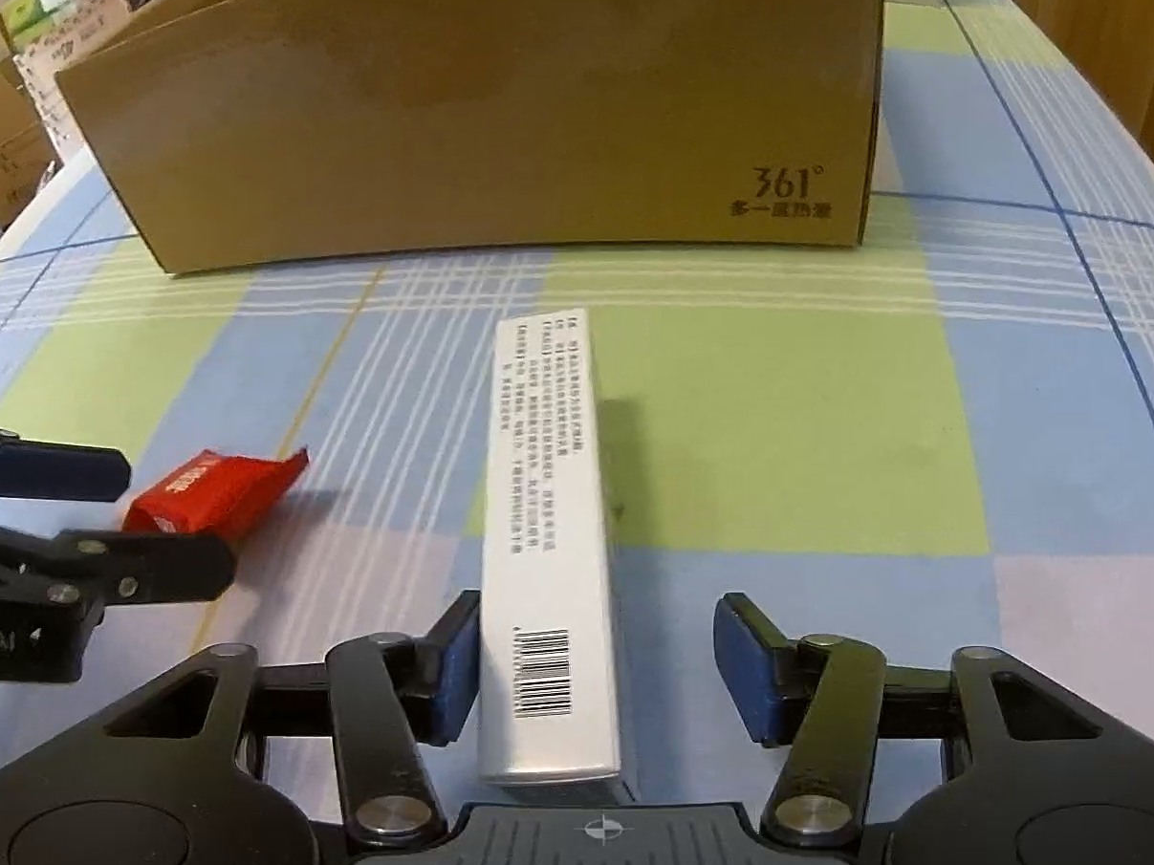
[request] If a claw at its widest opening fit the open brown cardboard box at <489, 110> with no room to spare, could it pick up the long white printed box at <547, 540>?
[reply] yes
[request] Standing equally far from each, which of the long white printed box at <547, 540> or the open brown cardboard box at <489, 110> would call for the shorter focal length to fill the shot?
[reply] the open brown cardboard box
